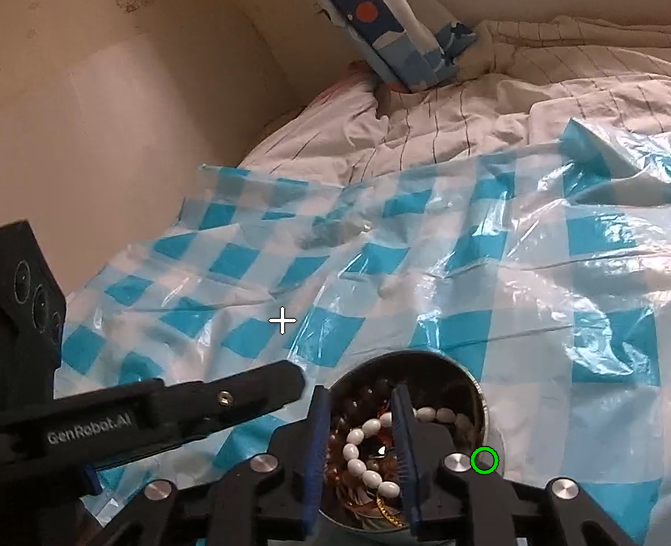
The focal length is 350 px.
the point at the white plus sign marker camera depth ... 35 cm
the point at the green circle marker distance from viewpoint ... 11 cm
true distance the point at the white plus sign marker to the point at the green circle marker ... 26 cm
